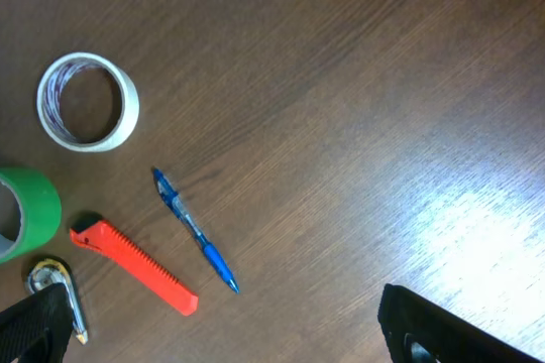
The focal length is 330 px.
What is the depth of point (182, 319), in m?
0.34
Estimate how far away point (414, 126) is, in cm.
30.0
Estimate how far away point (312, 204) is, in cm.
31.4
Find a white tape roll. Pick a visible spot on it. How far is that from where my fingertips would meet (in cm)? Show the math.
Where the fingertips would meet: pixel (227, 300), depth ≈ 9.5 cm
White tape roll: pixel (75, 62), depth ≈ 30.4 cm
Forward = object depth - fingertip depth = 30.4 - 9.5 = 20.9 cm
Right of the fingertips ≈ -14.3 cm
Down from the fingertips ≈ -14.6 cm
Total distance = sqrt(forward^2 + right^2 + down^2) = sqrt(20.9^2 + (-14.3)^2 + (-14.6)^2) = 29.2 cm
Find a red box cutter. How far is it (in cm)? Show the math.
Position in the image: (95, 236)
Edges: (76, 223), (197, 302)
Apparent span = sqrt((197 - 76)^2 + (302 - 223)^2) = 145 px
Physical span ≈ 14.6 cm
Distance from the camera = focal length * physical span / apparent span = 330 * 14.6 / 145 = 33.2 cm
